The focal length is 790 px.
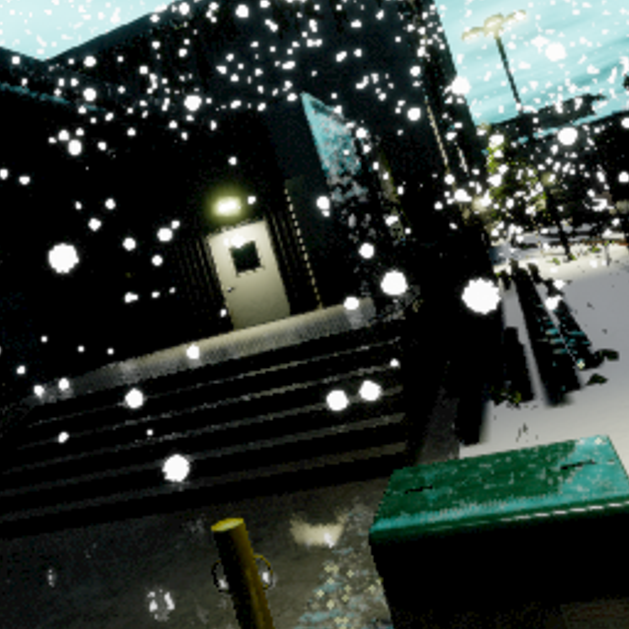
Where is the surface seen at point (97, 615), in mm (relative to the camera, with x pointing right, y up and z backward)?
(-2118, -2818, -7455)

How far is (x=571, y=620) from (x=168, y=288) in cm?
1635

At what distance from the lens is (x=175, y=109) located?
32308 millimetres

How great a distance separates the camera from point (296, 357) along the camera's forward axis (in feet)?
40.9

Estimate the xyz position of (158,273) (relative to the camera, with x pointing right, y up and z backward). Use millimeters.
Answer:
(-4156, 1085, -19892)

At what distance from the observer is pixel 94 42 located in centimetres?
3504

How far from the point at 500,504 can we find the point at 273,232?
48.5 ft

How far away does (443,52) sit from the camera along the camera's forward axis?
4407 centimetres

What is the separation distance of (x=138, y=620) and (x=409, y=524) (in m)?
3.55

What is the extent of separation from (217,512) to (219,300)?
396 inches

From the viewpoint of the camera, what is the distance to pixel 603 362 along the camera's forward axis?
1350 centimetres

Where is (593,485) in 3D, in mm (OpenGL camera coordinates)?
(1393, -871, -4701)

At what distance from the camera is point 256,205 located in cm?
1902

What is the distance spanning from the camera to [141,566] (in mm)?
8565

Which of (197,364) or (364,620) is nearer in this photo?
(364,620)

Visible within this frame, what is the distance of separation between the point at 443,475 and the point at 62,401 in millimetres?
9553

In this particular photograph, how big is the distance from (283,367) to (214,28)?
27.1m

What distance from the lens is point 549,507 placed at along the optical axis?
14.9ft

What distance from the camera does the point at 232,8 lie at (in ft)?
114
